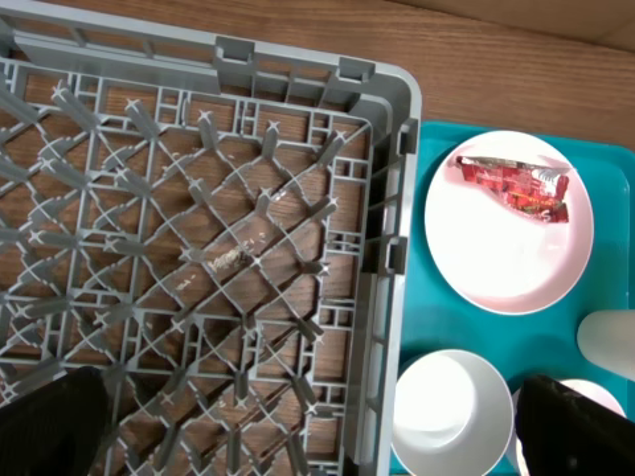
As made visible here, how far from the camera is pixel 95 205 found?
0.38 meters

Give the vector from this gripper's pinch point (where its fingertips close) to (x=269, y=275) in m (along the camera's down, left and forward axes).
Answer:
(0.001, 0.043, 0.304)

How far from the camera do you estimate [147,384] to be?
0.37m

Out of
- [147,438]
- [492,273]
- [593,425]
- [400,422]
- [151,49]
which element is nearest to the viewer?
[593,425]

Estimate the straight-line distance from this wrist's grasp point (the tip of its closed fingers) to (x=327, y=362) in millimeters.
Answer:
318

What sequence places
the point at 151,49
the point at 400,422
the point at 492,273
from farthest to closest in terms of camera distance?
the point at 492,273, the point at 400,422, the point at 151,49

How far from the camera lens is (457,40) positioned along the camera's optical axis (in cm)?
46.7

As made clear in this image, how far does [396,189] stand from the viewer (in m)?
0.35

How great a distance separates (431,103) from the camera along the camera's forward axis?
456mm

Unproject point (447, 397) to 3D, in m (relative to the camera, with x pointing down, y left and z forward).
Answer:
(0.158, -0.129, 0.425)

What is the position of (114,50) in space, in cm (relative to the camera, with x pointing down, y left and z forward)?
(-15.1, 16.4, 34.4)

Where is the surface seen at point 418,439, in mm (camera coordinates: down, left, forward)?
(197, -99, 418)

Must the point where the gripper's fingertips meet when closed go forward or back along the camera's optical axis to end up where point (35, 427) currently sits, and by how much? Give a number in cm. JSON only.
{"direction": "back", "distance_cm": 2.4}

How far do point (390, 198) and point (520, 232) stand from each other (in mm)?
187

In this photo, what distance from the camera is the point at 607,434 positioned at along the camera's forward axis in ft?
0.22

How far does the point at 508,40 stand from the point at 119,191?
1.440 ft

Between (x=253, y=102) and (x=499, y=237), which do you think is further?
(x=499, y=237)

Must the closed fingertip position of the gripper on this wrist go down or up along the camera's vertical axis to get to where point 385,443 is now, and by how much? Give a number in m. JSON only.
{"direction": "down", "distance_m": 0.118}

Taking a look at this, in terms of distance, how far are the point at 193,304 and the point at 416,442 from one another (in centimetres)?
25.0

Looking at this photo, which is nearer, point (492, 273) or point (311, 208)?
point (311, 208)

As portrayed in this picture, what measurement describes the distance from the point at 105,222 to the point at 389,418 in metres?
0.29

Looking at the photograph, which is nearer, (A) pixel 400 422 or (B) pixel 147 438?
(B) pixel 147 438

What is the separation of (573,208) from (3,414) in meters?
0.50

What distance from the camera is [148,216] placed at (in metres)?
0.39

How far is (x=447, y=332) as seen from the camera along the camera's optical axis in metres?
0.44

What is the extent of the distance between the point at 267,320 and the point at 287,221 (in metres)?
0.09

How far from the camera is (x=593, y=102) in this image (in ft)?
1.60
